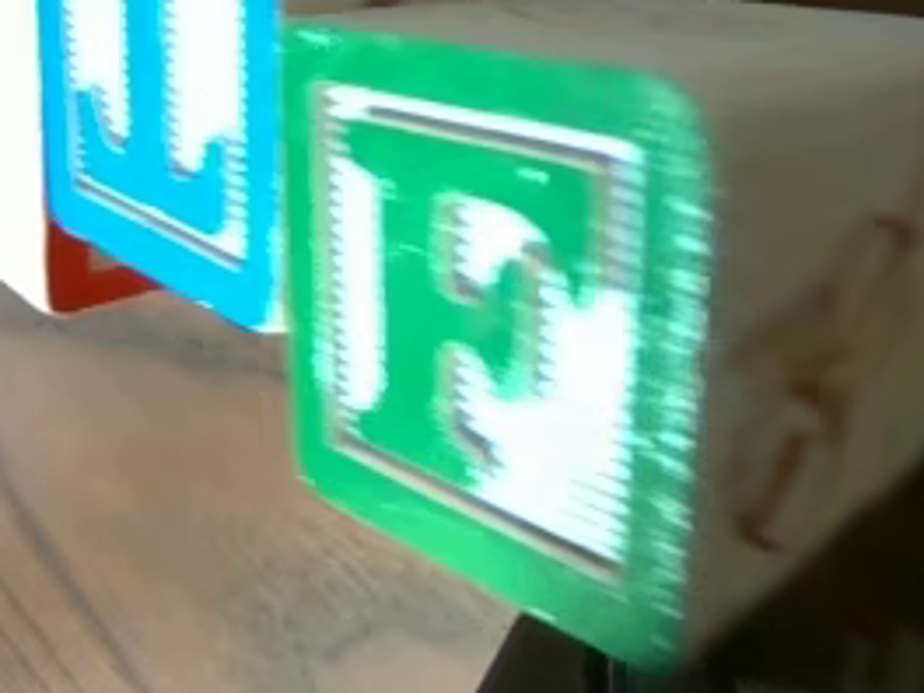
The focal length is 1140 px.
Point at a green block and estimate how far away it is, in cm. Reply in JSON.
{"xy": [498, 176], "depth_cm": 5.6}
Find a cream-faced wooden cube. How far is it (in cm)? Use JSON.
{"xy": [631, 187], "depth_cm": 5.1}
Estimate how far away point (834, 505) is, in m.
0.06
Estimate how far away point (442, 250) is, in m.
0.06
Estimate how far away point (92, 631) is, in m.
0.18
